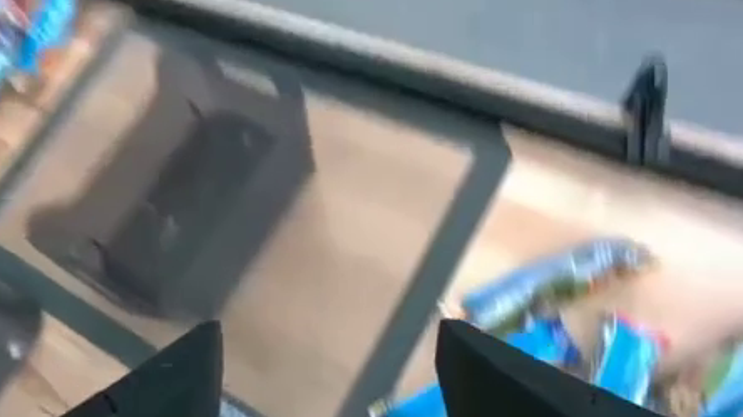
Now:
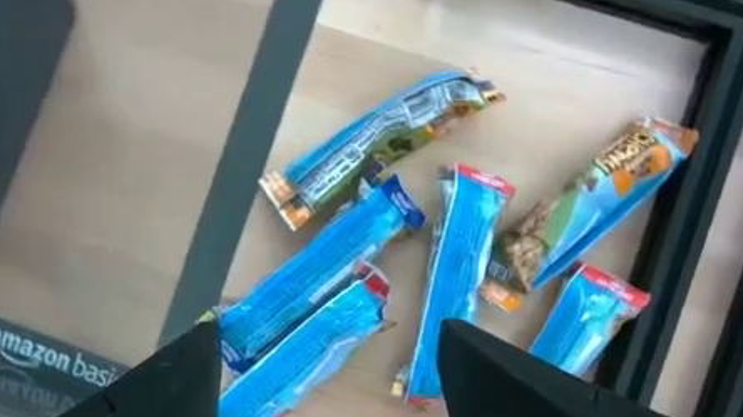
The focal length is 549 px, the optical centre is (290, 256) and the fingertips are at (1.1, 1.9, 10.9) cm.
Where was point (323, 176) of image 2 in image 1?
[496, 306]
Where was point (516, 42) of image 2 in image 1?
[673, 225]
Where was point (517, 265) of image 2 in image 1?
[674, 408]
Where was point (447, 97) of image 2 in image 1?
[609, 259]
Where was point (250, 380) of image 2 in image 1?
out of view
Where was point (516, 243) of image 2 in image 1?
[673, 387]
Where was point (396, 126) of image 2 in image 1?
[563, 276]
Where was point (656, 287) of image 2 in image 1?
out of view
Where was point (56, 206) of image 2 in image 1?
[276, 305]
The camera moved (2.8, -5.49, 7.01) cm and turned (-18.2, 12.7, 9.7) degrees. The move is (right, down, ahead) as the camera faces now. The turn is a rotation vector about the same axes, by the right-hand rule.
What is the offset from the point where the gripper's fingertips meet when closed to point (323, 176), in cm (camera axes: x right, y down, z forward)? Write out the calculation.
Same point in image 1: (496, 306)
Lens distortion: small
Corrected for the turn = (496, 306) rotated by (18.2, -12.7, -9.7) degrees = (360, 107)
Shift in y = 107 - 176 = -69 px
Pixels from centre = 107 - 256 = -149 px
Depth = (focal length * move down - pixels from centre * move ahead) / shift = (549 * (-5.49) - (-149) * 7.01) / (-69) = (-3014.01 - (-1044.49)) / (-69) = -1969.52 / (-69) = 28.5 cm
Right of the camera = (x - centre x) * depth / focal length = (323 - 290) * 28.5 / 549 = 1.7 cm
Down from the camera = (y - centre y) * depth / focal length = (176 - 256) * 28.5 / 549 = -4.2 cm
Offset = (right, down, depth) - fingertips = (1.7, -4.2, 28.5) - (1.1, 1.9, 10.9) = (0.6, -6.1, 17.6) cm
Would the fingertips close on that exact spot? no
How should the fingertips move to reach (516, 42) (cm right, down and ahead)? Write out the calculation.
Same point in image 1: (673, 225)
Lens distortion: small
Corrected for the turn = (673, 225) rotated by (18.2, -12.7, -9.7) degrees = (513, 2)
Shift in y = 2 - 42 = -40 px
Pixels from centre = 2 - 256 = -254 px
Depth = (focal length * move down - pixels from centre * move ahead) / shift = (549 * (-5.49) - (-254) * 7.01) / (-40) = (-3014.01 - (-1780.54)) / (-40) = -1233.47 / (-40) = 30.8 cm
Right of the camera ~ 12.8 cm
Down from the camera ~ -12.1 cm
Offset = (right, down, depth) - fingertips = (12.8, -12.1, 30.8) - (1.1, 1.9, 10.9) = (11.7, -14.0, 19.9) cm
Would the fingertips close on that exact spot? no
